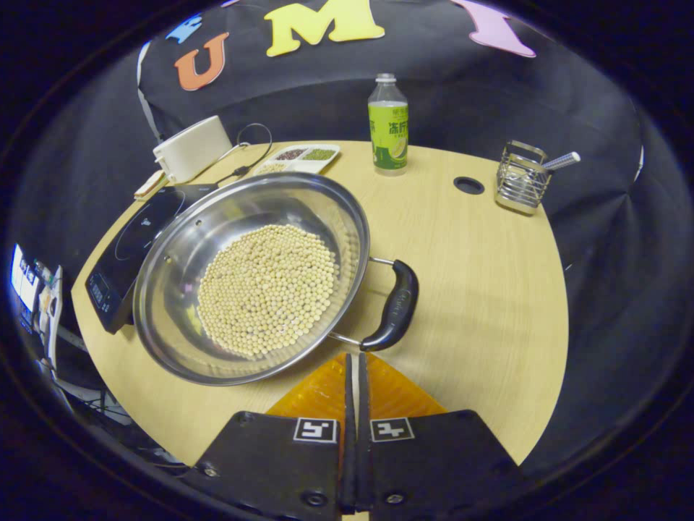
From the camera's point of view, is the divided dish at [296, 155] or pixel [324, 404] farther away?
the divided dish at [296, 155]
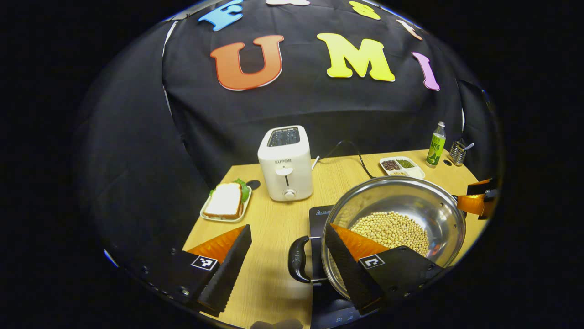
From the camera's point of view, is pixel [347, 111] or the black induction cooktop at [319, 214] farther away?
pixel [347, 111]
